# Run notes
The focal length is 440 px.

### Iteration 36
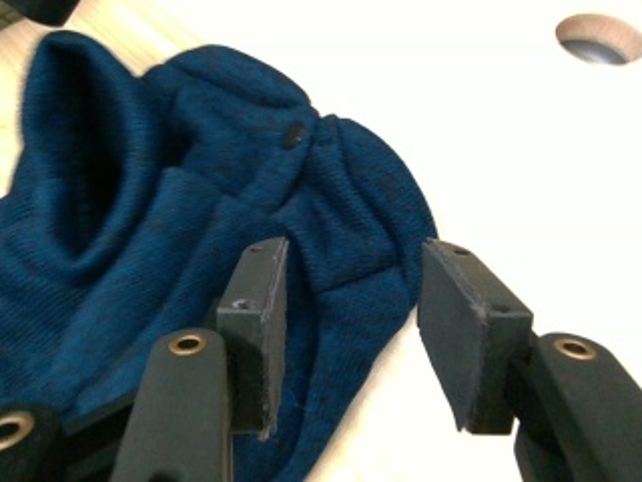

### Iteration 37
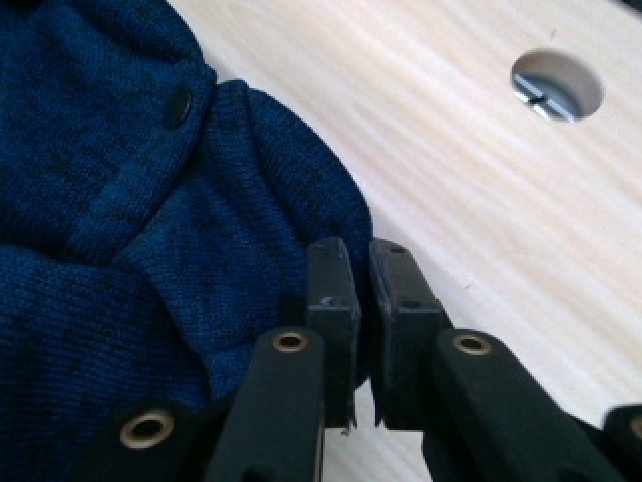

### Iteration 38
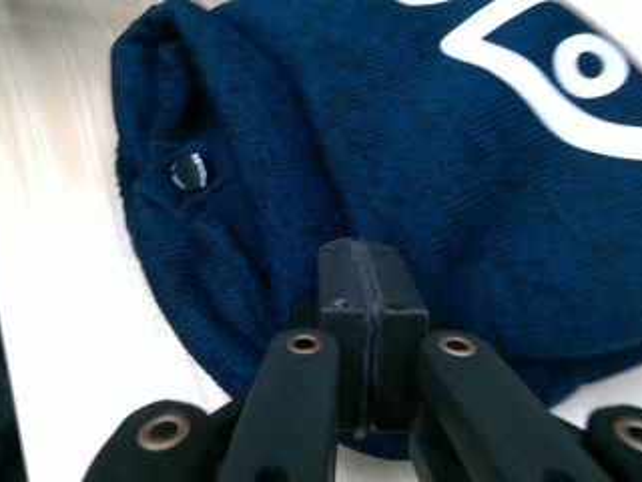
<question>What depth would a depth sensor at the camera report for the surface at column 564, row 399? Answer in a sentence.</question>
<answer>It's roughly 11.3 centimeters from the lens.</answer>
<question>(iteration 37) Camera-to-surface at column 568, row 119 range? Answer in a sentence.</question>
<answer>It's 23.4 centimeters away.</answer>
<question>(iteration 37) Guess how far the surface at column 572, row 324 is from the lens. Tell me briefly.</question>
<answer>Depth: 18.4 centimeters.</answer>
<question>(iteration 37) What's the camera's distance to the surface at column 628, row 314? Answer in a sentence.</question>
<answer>The depth is 18.8 centimeters.</answer>
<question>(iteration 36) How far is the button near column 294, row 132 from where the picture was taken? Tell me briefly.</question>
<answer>Depth: 17.3 centimeters.</answer>
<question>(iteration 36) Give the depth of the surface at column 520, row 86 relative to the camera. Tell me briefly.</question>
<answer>23.8 centimeters from the camera.</answer>
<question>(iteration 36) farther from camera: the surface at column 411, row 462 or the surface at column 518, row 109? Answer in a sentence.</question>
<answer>The surface at column 518, row 109 is more distant.</answer>
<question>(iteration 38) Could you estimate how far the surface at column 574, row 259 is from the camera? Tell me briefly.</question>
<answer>11.1 centimeters or so.</answer>
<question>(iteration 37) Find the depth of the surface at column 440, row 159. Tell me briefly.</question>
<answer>21.3 centimeters or so.</answer>
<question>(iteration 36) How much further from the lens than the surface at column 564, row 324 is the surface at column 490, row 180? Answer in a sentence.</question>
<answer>The surface at column 490, row 180 sits 3.4 centimeters further back.</answer>
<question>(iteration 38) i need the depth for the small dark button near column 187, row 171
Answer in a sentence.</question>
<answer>I'd say 14.0 centimeters.</answer>
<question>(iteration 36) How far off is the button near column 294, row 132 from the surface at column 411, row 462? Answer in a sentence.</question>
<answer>It comes to 13.1 centimeters.</answer>
